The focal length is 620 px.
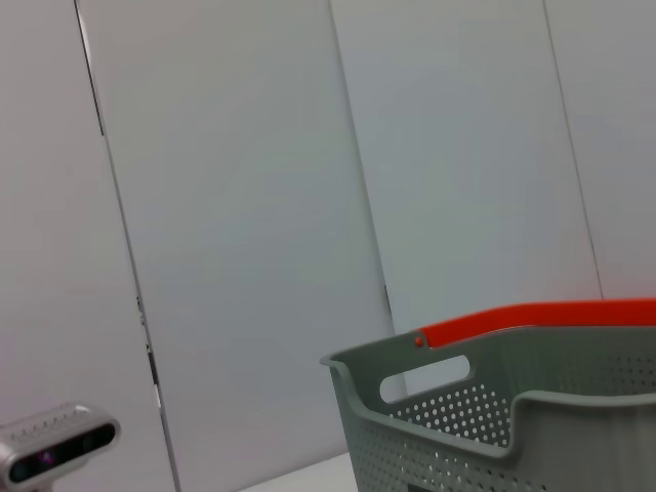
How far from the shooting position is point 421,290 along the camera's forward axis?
0.894 meters

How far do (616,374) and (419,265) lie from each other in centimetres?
34.2

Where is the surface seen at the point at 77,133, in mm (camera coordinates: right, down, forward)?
(-337, -151, 821)

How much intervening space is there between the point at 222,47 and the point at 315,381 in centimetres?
50.8

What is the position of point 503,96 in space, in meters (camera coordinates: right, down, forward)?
(0.191, -0.171, 0.704)

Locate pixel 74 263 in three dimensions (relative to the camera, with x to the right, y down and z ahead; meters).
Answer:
(-0.336, 0.020, 0.807)

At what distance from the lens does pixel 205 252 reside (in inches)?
34.31

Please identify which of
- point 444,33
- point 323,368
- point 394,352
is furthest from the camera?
point 323,368

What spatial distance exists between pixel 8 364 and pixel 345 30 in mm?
657

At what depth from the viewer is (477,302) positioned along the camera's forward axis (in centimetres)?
80.0

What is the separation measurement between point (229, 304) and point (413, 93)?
388mm

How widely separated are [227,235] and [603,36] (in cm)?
53.5

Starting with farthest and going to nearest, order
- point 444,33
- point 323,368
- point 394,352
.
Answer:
point 323,368 > point 444,33 > point 394,352

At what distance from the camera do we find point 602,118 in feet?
1.969

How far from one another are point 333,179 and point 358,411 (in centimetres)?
51.1

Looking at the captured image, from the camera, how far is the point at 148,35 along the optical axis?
0.866 m

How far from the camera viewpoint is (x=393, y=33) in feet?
2.789

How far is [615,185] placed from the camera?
23.66 inches

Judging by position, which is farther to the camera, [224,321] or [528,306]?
[224,321]

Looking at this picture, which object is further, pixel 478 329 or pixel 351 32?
pixel 351 32

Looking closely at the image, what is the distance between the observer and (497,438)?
669 millimetres

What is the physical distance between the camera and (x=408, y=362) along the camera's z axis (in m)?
0.641

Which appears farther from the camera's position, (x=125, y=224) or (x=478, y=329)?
(x=125, y=224)
